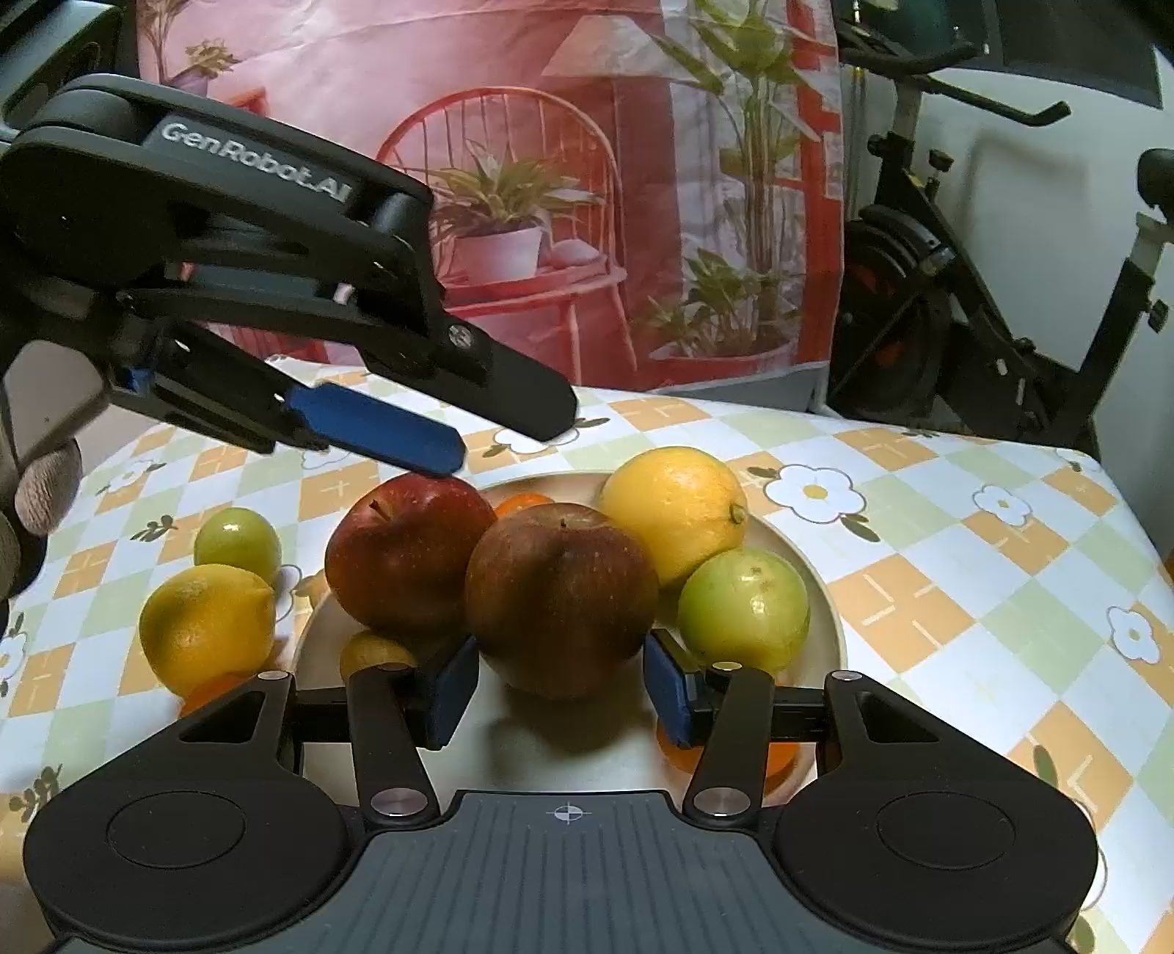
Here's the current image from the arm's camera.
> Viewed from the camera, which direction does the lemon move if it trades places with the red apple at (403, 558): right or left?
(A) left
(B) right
(B)
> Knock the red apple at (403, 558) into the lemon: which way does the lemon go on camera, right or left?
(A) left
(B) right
(A)
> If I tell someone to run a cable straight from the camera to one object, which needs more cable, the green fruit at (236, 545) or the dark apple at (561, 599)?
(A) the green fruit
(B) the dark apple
(A)
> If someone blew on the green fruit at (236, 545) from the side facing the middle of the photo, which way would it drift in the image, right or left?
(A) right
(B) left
(B)
